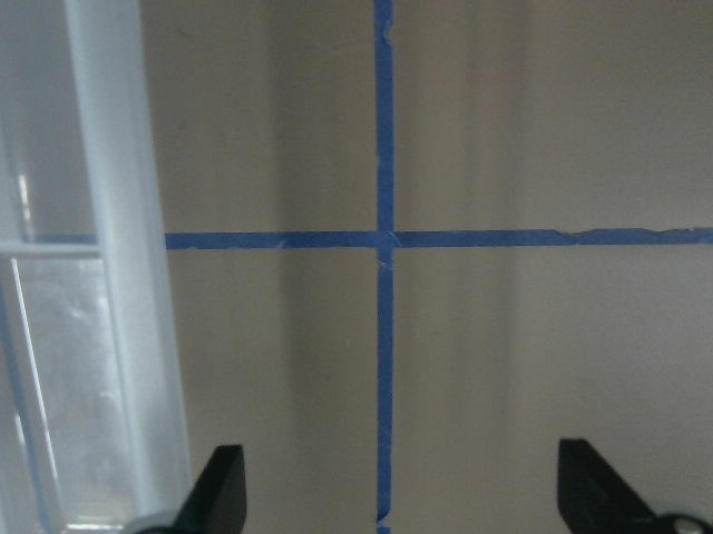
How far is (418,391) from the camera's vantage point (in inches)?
13.29

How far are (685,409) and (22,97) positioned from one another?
0.451 m

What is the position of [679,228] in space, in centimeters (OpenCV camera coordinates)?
(19.3, -2.3, 31.1)

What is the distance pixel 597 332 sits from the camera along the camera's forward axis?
1.075 ft

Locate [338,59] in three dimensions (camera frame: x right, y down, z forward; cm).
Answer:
(-1.1, -11.4, 28.5)

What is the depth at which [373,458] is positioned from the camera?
0.350 metres

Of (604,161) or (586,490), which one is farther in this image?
(604,161)

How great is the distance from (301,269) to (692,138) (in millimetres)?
241

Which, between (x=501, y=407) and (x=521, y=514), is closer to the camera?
(x=501, y=407)

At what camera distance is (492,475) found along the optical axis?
1.163 feet

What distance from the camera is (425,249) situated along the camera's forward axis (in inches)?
12.34

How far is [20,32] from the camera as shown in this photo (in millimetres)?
280

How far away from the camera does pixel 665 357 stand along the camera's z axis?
1.092 feet

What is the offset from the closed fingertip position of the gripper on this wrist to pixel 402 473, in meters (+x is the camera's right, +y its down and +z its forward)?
(0.018, 0.083, 0.193)

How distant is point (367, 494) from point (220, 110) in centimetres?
26.8

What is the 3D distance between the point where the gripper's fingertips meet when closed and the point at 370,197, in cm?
17.5

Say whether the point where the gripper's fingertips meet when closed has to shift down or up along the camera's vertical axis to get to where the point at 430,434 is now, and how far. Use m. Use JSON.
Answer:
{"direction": "down", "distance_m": 0.054}

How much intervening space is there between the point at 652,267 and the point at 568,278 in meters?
0.051

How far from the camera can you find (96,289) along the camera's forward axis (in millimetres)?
318

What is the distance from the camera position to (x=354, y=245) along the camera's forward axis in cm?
31.2

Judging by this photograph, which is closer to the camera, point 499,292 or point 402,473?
point 499,292

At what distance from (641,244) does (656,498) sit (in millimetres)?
187

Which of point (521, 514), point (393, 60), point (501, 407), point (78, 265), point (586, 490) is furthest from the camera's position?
point (521, 514)

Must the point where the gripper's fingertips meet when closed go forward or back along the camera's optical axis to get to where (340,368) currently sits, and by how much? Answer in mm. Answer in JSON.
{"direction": "forward", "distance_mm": 173}

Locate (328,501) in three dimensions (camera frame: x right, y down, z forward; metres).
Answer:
(-0.021, 0.162, 0.359)

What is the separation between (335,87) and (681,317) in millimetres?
256

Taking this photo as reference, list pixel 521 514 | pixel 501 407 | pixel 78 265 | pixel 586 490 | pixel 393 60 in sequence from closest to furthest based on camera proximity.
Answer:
pixel 586 490, pixel 393 60, pixel 78 265, pixel 501 407, pixel 521 514
